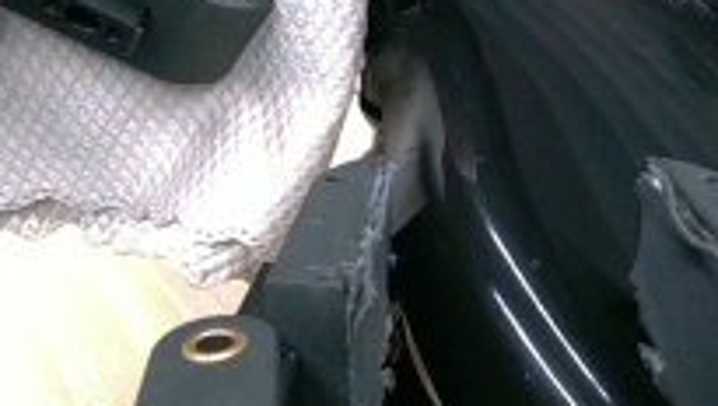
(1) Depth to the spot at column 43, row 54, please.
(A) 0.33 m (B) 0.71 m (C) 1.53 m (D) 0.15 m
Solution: D
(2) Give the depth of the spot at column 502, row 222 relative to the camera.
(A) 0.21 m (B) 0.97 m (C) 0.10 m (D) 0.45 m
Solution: C
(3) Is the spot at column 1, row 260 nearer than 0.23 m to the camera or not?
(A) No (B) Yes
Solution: A
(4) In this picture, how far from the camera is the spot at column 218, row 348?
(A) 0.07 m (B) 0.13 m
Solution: A
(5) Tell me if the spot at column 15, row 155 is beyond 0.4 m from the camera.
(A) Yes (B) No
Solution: B
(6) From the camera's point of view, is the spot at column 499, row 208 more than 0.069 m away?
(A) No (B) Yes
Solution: B
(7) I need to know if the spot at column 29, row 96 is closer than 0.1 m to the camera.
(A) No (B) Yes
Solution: A
